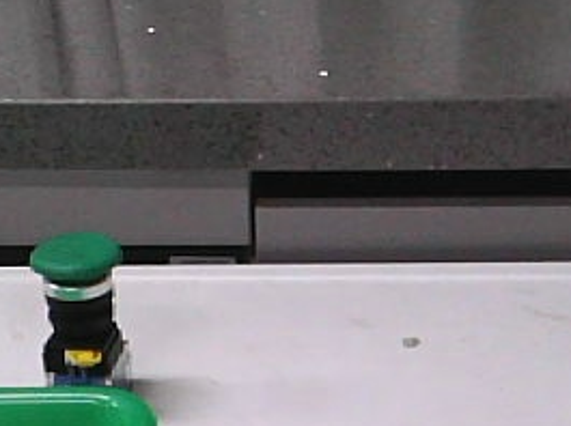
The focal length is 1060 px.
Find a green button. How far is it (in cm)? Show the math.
Position in the image: (82, 257)
Edges: (31, 258), (121, 258)
Size in pixels = 121 − 31 = 90 px
Actual size ≈ 3.7 cm
Distance = focal length × actual size ÷ size in pixels = 1060 × 3.7 ÷ 90 = 43.6 cm
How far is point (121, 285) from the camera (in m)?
0.58
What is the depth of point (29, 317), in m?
0.56
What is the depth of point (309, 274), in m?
0.59
